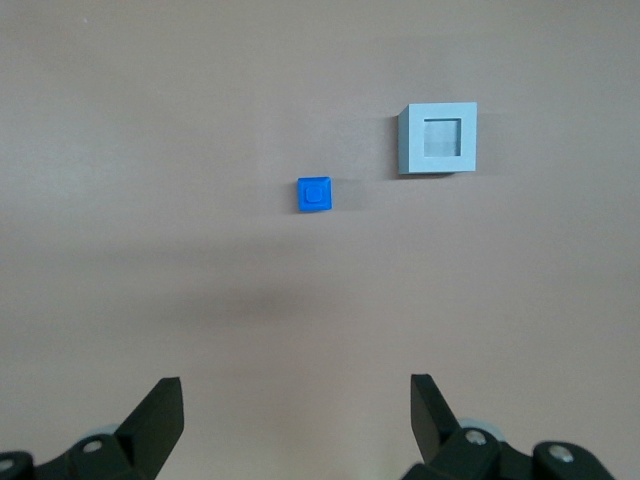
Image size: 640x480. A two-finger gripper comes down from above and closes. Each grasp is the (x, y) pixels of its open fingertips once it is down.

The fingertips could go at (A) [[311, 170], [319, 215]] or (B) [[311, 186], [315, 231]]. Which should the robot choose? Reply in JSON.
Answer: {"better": "A", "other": "finger_hits_object"}

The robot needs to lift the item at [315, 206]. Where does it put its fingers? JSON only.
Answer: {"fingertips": [[292, 193], [338, 192]]}

